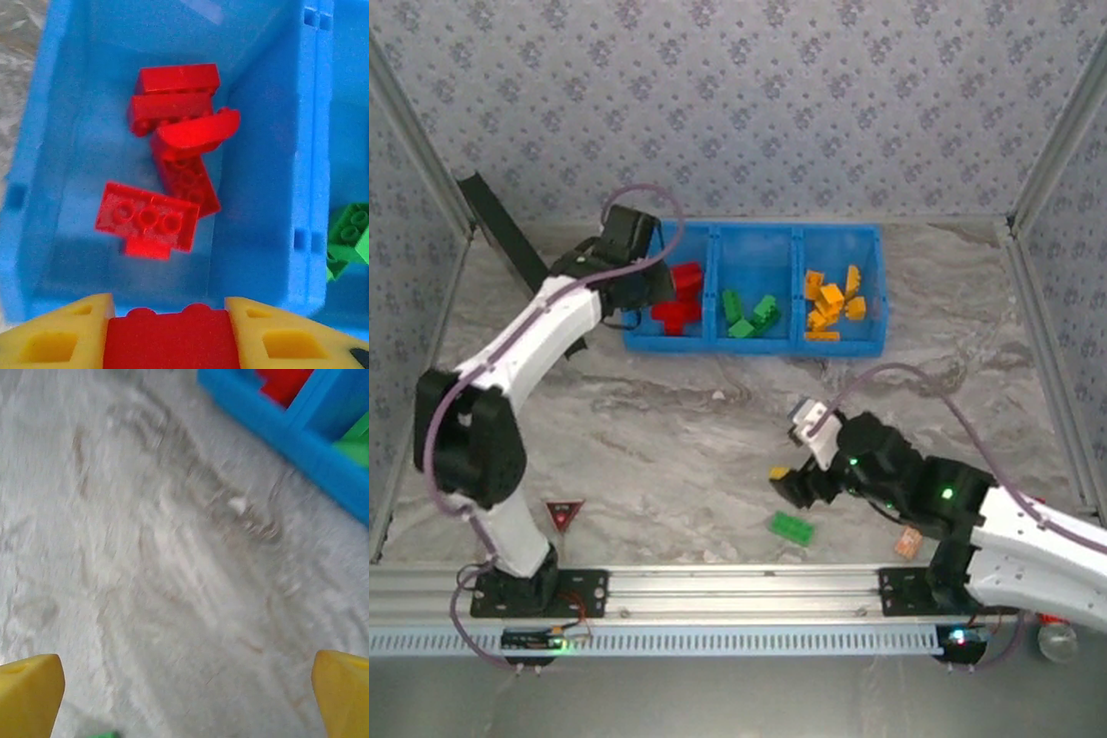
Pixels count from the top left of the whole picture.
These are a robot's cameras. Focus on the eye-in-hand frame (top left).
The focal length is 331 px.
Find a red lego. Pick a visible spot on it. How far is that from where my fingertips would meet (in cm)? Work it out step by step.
Where the fingertips would meet: at (169, 316), depth ≈ 9.3 cm
Red lego: at (172, 356), depth ≈ 6.8 cm
Ahead = object depth - fingertip depth = 6.8 - 9.3 = -2.5 cm
Right of the fingertips ≈ 0.0 cm
Down from the fingertips ≈ -0.1 cm
Total distance = sqrt(ahead^2 + right^2 + down^2) = sqrt((-2.5)^2 + 0.0^2 + (-0.1)^2) = 2.5 cm
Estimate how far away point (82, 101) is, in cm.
27.1
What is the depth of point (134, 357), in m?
0.07
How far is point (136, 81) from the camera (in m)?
0.27
